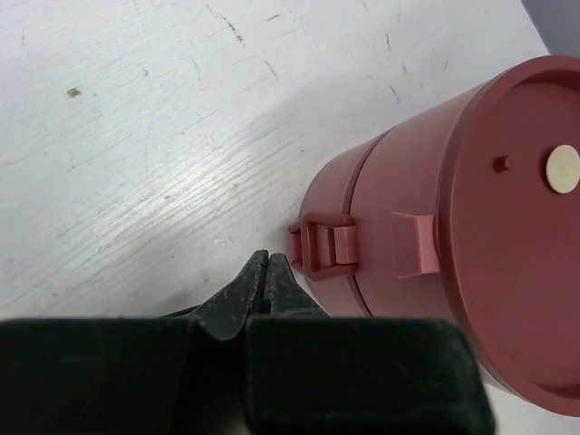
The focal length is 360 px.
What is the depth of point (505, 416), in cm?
30.1
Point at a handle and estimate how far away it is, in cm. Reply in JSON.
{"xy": [303, 237], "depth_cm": 19.7}
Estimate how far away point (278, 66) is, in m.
0.254
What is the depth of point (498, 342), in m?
0.133
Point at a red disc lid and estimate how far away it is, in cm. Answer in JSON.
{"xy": [510, 192], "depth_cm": 14.1}
